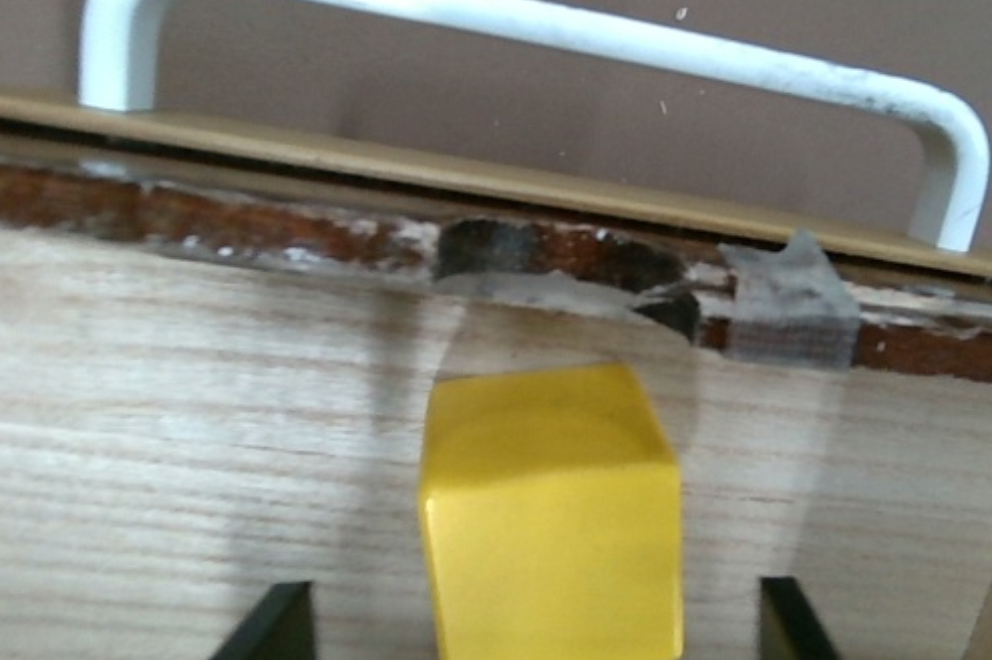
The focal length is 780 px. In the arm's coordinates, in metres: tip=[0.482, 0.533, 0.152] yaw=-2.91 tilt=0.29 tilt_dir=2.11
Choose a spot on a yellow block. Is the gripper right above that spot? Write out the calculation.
Yellow block: pixel (552, 524)
Going straight down, the gripper lands at: (538, 596)
Error right in the picture ≈ 0.003 m
Error up in the picture ≈ 0.029 m
Picture right, in the arm's axes = (cos(yaw), sin(yaw)) = (cos(-2.91), sin(-2.91)) = (-0.973, -0.230)
Picture up, in the arm's axes = (-sin(yaw), cos(yaw)) = (0.230, -0.973)
Move = error right × picture right + error up × picture up = 0.003 × (-0.973, -0.230) + 0.029 × (0.230, -0.973) = (0.004, -0.029) m
Target = tip + move = (0.482, 0.533) + (0.004, -0.029) = (0.486, 0.504) m
Distance to move = √(0.004² + (-0.029)²) = 0.029 m
Lined up (within 0.02 m)? 0.029 ≥ 0.02, so no
